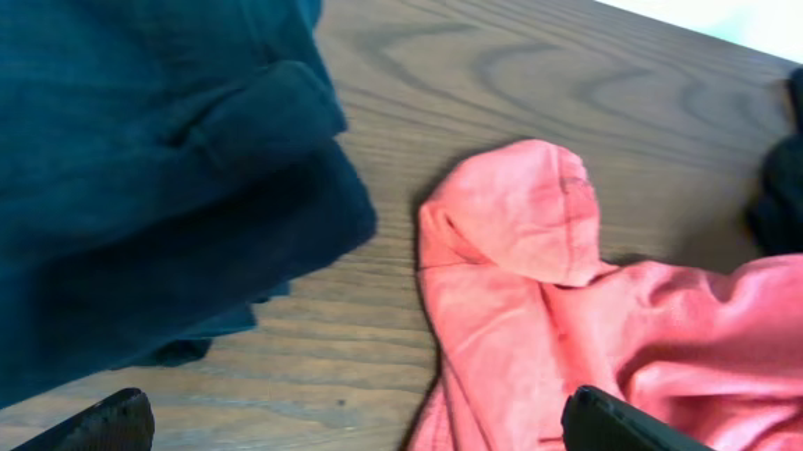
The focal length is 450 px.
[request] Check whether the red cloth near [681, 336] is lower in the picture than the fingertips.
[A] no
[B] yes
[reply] A
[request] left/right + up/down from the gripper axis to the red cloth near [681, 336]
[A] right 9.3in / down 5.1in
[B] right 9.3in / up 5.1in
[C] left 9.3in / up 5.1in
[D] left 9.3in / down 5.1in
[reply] A
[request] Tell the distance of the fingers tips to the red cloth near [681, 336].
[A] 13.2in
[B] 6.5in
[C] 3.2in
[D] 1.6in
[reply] A
